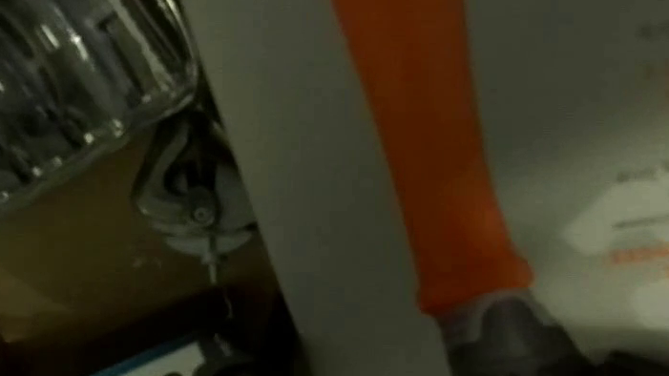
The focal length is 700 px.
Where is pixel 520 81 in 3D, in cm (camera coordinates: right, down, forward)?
(2.8, -1.6, 10.9)

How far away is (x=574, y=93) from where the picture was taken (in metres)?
0.109

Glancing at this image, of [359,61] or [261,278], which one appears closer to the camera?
[359,61]

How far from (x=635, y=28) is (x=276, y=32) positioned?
5.3 cm

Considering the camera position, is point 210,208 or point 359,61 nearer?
point 359,61

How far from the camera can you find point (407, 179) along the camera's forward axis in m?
0.116

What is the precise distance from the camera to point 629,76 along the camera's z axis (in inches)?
4.22

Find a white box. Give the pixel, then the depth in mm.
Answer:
(353, 254), 123 mm

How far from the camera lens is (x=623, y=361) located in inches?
5.12

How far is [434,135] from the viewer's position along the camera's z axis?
0.371 ft

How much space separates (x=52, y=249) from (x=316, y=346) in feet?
0.267

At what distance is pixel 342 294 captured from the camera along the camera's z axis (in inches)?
4.96

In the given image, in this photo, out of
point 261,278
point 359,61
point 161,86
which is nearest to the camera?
point 359,61

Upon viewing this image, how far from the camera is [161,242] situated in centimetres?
16.8

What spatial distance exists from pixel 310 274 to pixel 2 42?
0.257ft

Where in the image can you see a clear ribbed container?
(9, 62)

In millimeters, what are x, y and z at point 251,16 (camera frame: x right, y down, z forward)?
(-13, -26, 110)

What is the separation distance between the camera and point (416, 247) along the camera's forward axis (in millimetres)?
121

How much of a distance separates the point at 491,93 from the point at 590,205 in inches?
0.98
